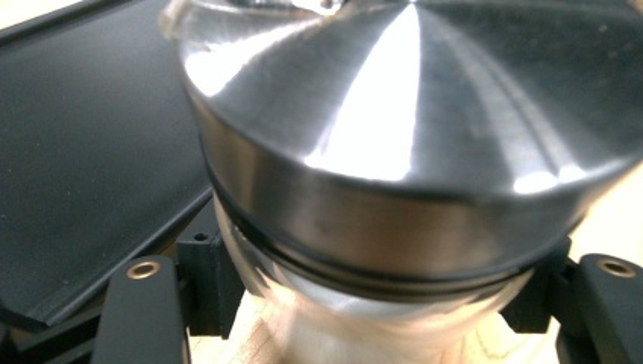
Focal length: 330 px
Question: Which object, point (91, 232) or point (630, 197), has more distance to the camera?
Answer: Point (630, 197) is further.

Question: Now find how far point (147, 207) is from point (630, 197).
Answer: Around 11.0 inches, point to point.

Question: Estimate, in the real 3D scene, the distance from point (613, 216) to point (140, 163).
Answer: About 10.9 inches.

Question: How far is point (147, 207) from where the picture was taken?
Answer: Maybe 6.9 inches.

